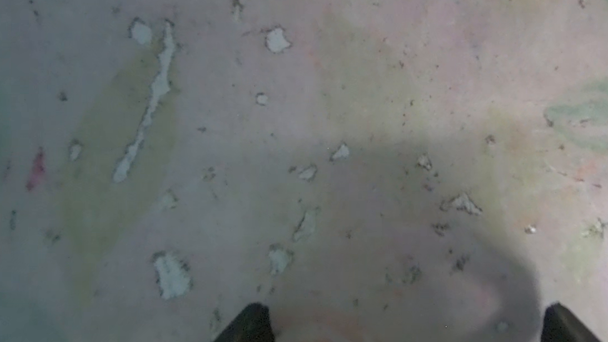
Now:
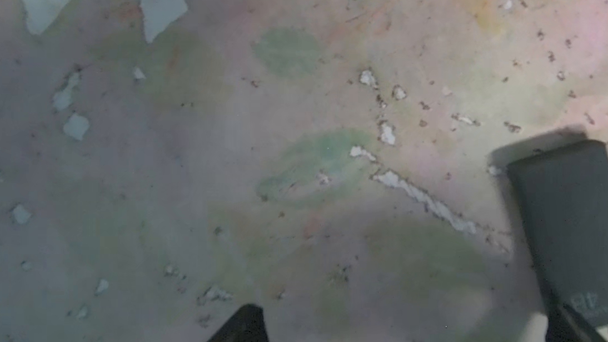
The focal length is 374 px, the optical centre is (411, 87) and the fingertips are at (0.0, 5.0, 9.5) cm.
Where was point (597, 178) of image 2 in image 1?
out of view
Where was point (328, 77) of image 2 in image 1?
out of view
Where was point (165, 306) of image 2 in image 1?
[404, 198]
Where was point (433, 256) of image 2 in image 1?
out of view
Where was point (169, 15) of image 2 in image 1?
out of view
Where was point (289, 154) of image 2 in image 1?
[591, 88]
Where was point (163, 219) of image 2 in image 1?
[435, 105]
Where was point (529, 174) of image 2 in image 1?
out of view
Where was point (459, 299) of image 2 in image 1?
out of view
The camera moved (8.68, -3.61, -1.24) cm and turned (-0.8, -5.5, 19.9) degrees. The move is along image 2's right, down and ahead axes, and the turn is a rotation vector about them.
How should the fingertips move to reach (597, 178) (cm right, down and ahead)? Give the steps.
In image 1: out of view, so can't triangulate
Estimated depth ≈ 9.6 cm
Right of the camera = (x − centre x) × depth ÷ focal length = (597 − 411) × 9.6 ÷ 374 = 4.8 cm
Down from the camera = (y − centre y) × depth ÷ focal length = (178 − 87) × 9.6 ÷ 374 = 2.3 cm
Offset = (right, down, depth) − fingertips = (4.8, 2.3, 9.6) − (0.0, 5.0, 9.5) = (4.8, -2.7, 0.1) cm
Would closing now pinch that exact spot? no
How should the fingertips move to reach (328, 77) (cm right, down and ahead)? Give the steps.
In image 1: out of view, so can't triangulate
Estimated depth ≈ 10.4 cm
Right of the camera = (x − centre x) × depth ÷ focal length = (328 − 411) × 10.4 ÷ 374 = -2.3 cm
Down from the camera = (y − centre y) × depth ÷ focal length = (77 − 87) × 10.4 ÷ 374 = -0.3 cm
Offset = (right, down, depth) − fingertips = (-2.3, -0.3, 10.4) − (0.0, 5.0, 9.5) = (-2.3, -5.3, 0.9) cm
Would closing now pinch that exact spot? no
